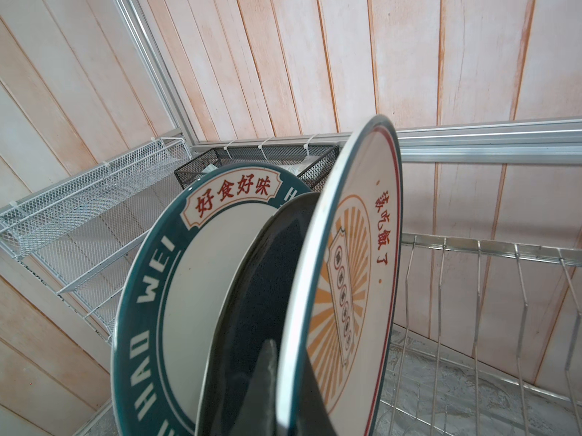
Input: How much distance separates the camera from the spot at pixel column 435, row 137?
[A] 28.2 centimeters [B] 2.8 centimeters [C] 13.0 centimeters [D] 6.0 centimeters
Output: A
Input: Give me the depth of the spot at pixel column 217, row 130.
[A] 57.8 centimeters [B] 151.1 centimeters [C] 93.5 centimeters
Output: A
Input: Which is further into the scene, the spot at pixel column 202, row 234 or the spot at pixel column 16, row 27?
[A] the spot at pixel column 16, row 27 [B] the spot at pixel column 202, row 234
Output: A
Input: Give me the depth of the spot at pixel column 235, row 202.
[A] 66.8 centimeters [B] 32.3 centimeters [C] 15.6 centimeters [D] 138.5 centimeters
Output: C
Input: Give me the range from the camera to the spot at pixel column 63, row 218.
[A] 21.7 centimeters [B] 42.7 centimeters [C] 84.1 centimeters [D] 11.0 centimeters
Output: B
